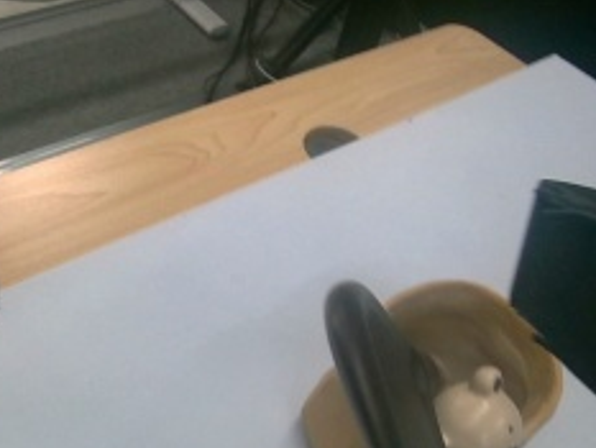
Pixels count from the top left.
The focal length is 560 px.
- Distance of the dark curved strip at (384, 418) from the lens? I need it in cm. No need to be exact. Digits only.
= 8
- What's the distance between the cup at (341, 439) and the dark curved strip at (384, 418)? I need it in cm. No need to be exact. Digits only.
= 16
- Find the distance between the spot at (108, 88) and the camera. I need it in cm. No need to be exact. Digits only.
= 139
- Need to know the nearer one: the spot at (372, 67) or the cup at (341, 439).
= cup at (341, 439)
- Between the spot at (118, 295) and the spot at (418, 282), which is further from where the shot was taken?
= spot at (418, 282)
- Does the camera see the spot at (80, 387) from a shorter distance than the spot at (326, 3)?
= yes
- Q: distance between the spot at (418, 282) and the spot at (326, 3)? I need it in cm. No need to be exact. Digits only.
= 129
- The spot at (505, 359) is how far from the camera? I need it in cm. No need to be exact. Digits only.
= 24
